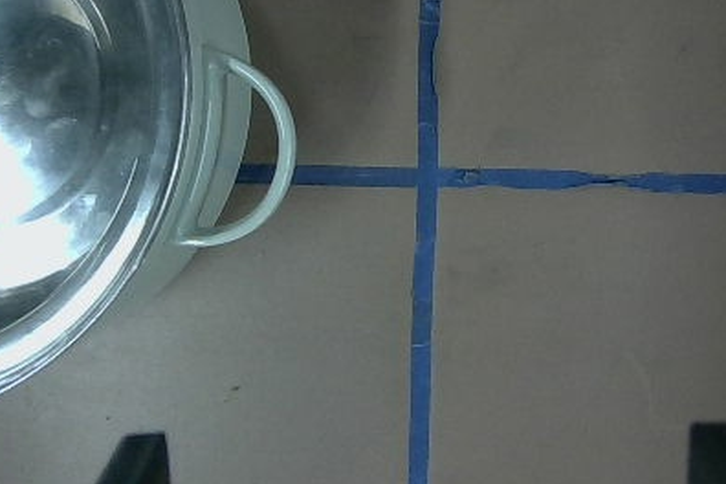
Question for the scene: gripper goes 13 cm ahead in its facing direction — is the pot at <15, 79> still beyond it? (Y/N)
Y
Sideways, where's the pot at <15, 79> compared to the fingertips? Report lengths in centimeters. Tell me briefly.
Roughly 16.1 cm to the left.
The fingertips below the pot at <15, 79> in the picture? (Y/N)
Y.
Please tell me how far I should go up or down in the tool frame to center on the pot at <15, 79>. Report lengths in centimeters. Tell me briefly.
Shift 6.5 cm up.
